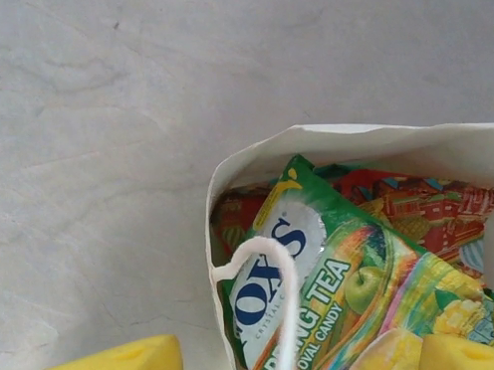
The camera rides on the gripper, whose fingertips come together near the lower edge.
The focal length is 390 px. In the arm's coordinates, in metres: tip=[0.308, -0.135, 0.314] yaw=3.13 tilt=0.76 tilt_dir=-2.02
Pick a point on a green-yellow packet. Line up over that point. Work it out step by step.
Green-yellow packet: pixel (369, 316)
Spot straight below the gripper: (179, 310)
Gap right in the image: about 0.064 m
Gap up in the image: about 0.004 m
Image right, in the arm's axes = (cos(yaw), sin(yaw)) = (cos(3.13), sin(3.13)) = (-1.000, 0.012)
Image up, in the arm's axes = (-sin(yaw), cos(yaw)) = (-0.012, -1.000)
Move = gap right * image right + gap up * image up = 0.064 * (-1.000, 0.012) + 0.004 * (-0.012, -1.000) = (-0.064, -0.003) m
Target = tip + move = (0.308, -0.135) + (-0.064, -0.003) = (0.244, -0.138) m
Distance to move = sqrt((-0.064)^2 + (-0.003)^2) = 0.064 m
Already lined up (within 0.02 m)? 0.064 >= 0.02, so no
